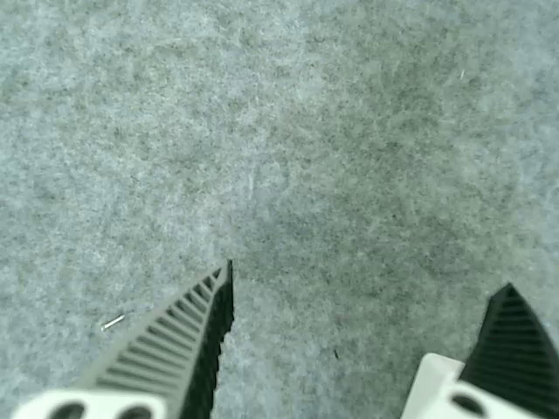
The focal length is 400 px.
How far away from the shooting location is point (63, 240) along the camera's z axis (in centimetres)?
13.8

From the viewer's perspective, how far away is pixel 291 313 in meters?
0.142

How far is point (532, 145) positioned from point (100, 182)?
0.151 metres

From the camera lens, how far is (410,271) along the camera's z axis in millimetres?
142

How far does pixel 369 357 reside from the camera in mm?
146

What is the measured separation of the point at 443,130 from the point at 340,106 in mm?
37

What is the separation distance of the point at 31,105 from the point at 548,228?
0.604 feet

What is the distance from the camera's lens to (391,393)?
0.148m

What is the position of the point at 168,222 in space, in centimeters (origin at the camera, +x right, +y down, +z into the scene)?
(-3.6, 0.5, 13.9)

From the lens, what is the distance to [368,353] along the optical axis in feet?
0.477

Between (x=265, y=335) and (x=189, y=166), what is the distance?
0.218 feet

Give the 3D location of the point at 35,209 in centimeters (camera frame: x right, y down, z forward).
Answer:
(-8.0, 0.1, 13.6)

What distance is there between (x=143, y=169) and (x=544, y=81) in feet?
0.470

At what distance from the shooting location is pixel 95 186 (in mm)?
137

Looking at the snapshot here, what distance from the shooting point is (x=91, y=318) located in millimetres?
141

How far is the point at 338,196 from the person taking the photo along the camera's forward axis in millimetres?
140

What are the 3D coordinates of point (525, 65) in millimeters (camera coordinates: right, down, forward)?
(89, -49, 139)

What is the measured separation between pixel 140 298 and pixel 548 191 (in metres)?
0.149
